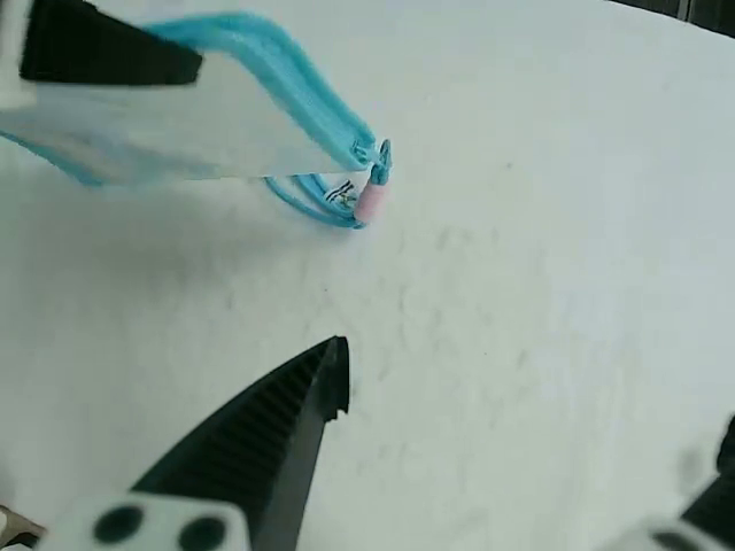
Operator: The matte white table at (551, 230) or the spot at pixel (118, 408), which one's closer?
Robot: spot at pixel (118, 408)
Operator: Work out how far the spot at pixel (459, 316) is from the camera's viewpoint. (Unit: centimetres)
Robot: 34.0
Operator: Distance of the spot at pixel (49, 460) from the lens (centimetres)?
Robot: 30.2
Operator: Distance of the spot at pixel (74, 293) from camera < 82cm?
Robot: Yes.
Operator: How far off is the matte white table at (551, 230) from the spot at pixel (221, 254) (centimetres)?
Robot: 22.8
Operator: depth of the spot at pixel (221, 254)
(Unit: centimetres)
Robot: 34.6
